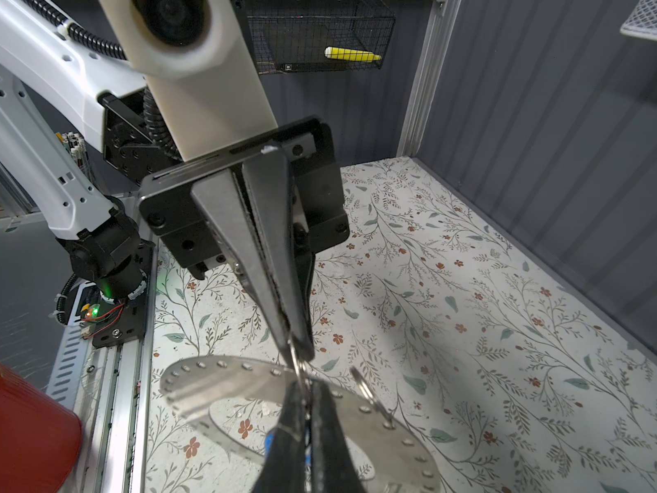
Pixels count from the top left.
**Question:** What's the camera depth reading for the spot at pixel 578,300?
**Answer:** 521 mm.

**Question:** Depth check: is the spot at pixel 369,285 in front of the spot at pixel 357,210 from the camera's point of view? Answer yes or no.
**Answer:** Yes.

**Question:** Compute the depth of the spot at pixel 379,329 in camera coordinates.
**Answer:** 452 mm.

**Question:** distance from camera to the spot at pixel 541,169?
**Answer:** 575 mm.

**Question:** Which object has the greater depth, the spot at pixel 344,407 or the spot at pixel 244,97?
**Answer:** The spot at pixel 244,97.

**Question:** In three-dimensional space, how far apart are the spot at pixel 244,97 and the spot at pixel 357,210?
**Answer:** 551 mm.

